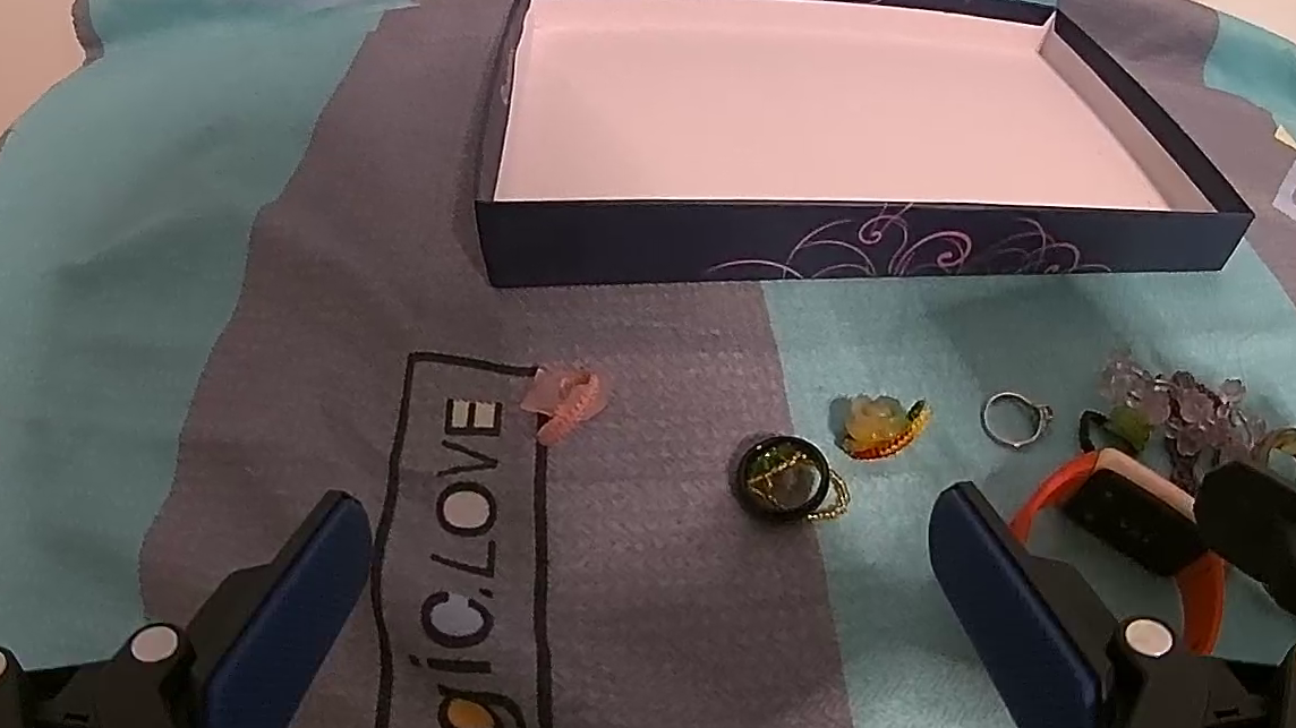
(1) How wide is the round dark pendant, for grasping purposes? Tell me briefly.
Solution: Side to side, the width of the round dark pendant is about 0.9 inches.
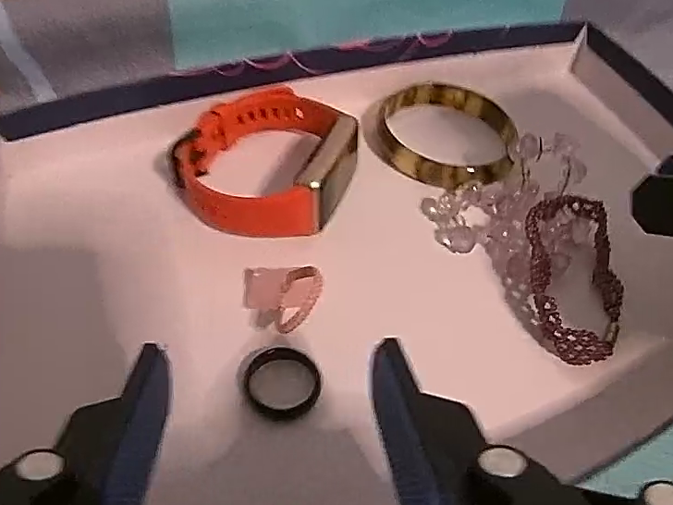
(2) How wide is the orange watch, for grasping purposes? Tell me briefly.
Solution: Side to side, the width of the orange watch is about 2.4 inches.
